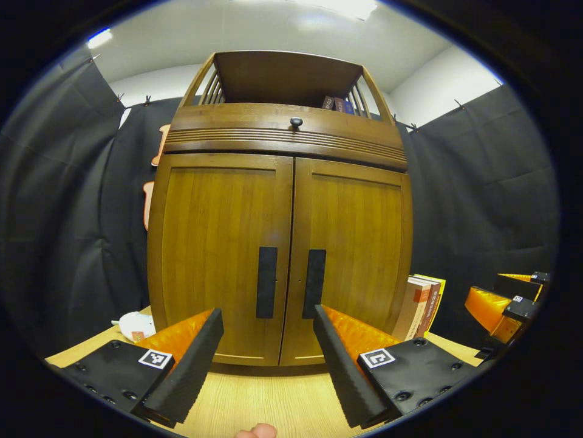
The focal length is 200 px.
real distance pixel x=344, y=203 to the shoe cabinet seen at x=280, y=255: 6.5 inches.
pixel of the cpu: Not found.
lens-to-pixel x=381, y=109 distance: 17.7 inches.
